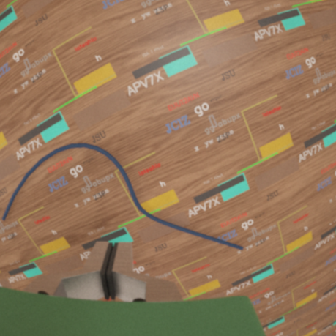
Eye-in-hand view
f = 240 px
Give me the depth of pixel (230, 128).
Around 30.0 cm
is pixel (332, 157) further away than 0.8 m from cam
No
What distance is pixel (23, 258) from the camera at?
Around 33.9 cm
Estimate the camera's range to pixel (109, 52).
Around 26.5 cm
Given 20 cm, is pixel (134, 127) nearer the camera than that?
No
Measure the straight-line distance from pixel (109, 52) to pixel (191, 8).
Around 11.8 cm
